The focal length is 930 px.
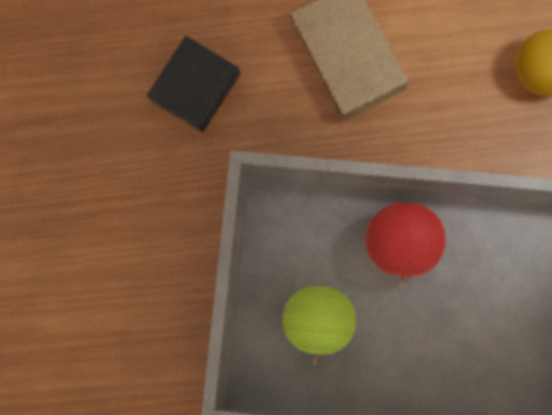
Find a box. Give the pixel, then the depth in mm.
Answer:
[193, 83], 977 mm

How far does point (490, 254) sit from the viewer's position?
37.14 inches

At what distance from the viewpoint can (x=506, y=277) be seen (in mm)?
938

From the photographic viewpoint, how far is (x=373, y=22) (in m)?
0.963

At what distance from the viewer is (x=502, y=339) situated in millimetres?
929

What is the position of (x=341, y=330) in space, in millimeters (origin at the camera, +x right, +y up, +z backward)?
(63, -117, -885)

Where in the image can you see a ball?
(549, 62)

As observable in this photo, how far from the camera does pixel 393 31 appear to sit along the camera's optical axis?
991 mm

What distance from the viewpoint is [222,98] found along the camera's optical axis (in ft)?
3.241

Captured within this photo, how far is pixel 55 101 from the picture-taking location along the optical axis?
1.014 meters

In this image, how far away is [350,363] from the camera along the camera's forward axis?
94.0cm
